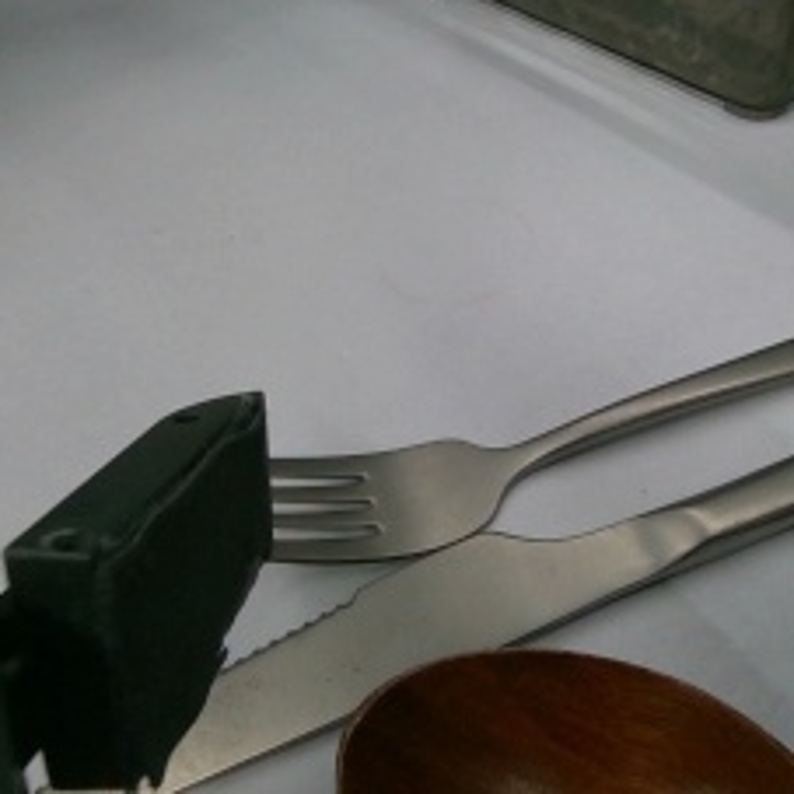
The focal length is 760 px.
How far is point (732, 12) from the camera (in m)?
0.200
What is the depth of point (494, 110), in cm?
22.9
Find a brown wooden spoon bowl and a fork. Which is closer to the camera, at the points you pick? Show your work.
Brown wooden spoon bowl: at (561, 729), depth ≈ 10.9 cm
Fork: at (578, 445), depth ≈ 14.7 cm
Depths: 10.9 < 14.7
Closer: brown wooden spoon bowl
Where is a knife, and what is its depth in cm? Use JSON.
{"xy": [631, 561], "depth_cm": 13.0}
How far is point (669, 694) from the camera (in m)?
0.108
